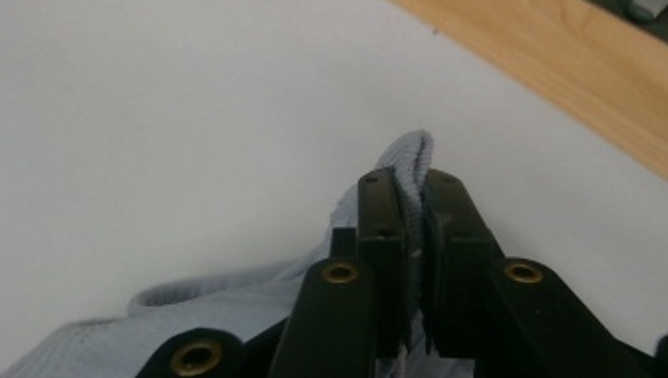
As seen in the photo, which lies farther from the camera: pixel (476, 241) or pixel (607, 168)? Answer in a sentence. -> Between pixel (476, 241) and pixel (607, 168), the greater distance from the camera belongs to pixel (607, 168).
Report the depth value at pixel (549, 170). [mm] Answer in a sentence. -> The depth of pixel (549, 170) is 177 mm.
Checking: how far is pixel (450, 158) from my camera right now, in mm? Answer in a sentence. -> Seen from the camera, pixel (450, 158) lies at a depth of 183 mm.
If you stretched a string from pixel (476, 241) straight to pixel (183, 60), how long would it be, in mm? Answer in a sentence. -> The straight-line distance between pixel (476, 241) and pixel (183, 60) is 190 mm.
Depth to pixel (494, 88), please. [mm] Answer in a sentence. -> Along the camera's viewing axis, pixel (494, 88) is 198 mm out.
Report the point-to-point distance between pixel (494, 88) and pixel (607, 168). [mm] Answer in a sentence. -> The Euclidean distance from pixel (494, 88) to pixel (607, 168) measures 61 mm.
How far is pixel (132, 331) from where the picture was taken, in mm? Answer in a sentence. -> The z-distance from the camera to pixel (132, 331) is 141 mm.
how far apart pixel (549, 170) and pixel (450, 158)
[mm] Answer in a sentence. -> The 3D distance between pixel (549, 170) and pixel (450, 158) comes to 42 mm.
